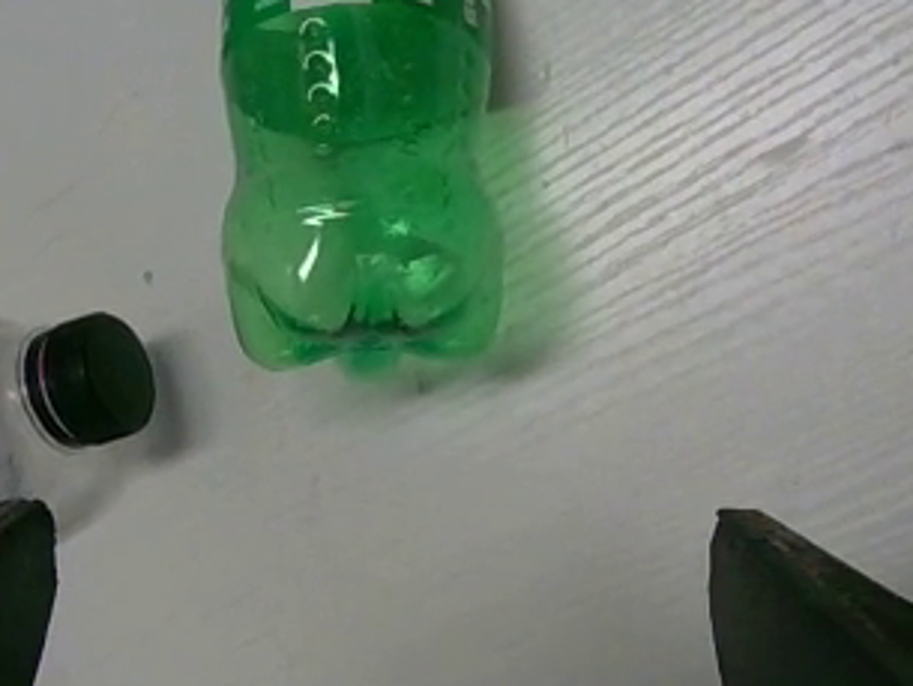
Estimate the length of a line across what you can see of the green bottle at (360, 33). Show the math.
Physical size ≈ 5.7 cm
Endpoints: (225, 36), (488, 32)
Apparent size = √((488 - 225)² + (36 - 32)²) = 263 px
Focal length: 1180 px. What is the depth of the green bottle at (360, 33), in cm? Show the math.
Depth = focal length · physical size / apparent size = 1180 · 5.7 / 263 = 25.6 cm
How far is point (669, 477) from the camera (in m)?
0.279
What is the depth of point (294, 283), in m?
0.241
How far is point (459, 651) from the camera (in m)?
0.296
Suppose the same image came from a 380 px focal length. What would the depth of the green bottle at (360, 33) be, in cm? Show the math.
Depth = focal length · physical size / apparent size = 380 · 5.7 / 263 = 8.2 cm
